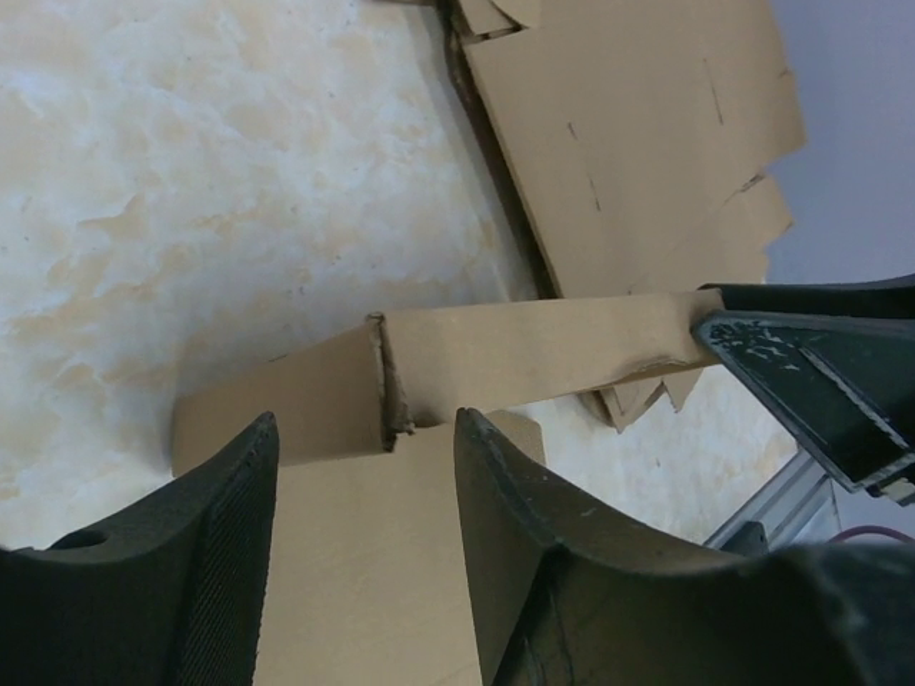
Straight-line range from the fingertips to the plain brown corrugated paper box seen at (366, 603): 7 inches.
